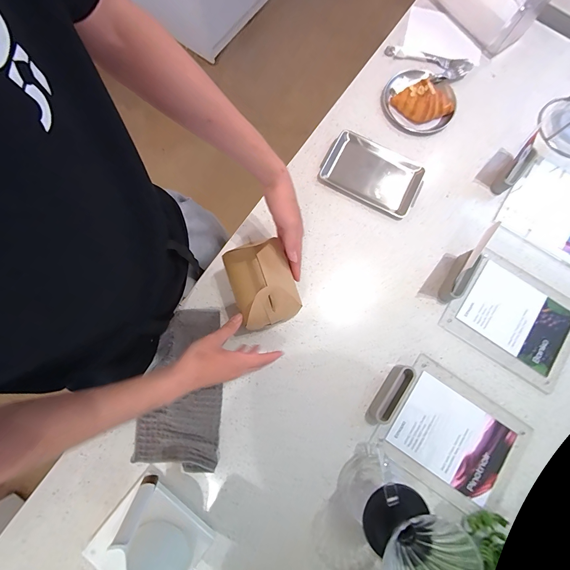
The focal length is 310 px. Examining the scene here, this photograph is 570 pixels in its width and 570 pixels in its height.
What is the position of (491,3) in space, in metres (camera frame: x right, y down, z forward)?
(0.447, -0.610, 0.666)

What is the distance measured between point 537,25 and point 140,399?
1.159 metres

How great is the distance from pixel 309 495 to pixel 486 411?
0.361m

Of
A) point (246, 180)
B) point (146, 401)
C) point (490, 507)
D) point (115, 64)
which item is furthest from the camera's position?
point (246, 180)

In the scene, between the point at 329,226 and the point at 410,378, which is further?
the point at 329,226

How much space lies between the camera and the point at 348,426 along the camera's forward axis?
0.569 meters

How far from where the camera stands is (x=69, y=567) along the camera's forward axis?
1.618 feet

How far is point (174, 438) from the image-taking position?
1.761ft

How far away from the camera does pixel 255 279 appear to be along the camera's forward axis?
489mm

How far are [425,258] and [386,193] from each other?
16.0 centimetres

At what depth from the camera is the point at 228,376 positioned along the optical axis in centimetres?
46.7

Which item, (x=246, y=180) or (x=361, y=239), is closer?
(x=361, y=239)

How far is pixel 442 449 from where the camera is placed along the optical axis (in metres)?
0.561

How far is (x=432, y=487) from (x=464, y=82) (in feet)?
2.836

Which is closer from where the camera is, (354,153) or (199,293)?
(199,293)

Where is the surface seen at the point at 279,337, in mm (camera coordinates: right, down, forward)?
(-11, 102, 593)

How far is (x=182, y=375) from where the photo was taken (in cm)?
43.3

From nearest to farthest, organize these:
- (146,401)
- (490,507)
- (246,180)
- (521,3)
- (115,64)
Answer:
1. (115,64)
2. (146,401)
3. (490,507)
4. (521,3)
5. (246,180)

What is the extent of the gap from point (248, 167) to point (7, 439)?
0.427 m

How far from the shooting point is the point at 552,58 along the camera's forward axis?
0.728 m

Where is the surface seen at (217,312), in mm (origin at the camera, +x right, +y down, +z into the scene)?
(-131, 53, 596)

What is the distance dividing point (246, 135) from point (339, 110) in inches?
15.06

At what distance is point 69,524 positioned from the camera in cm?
51.0
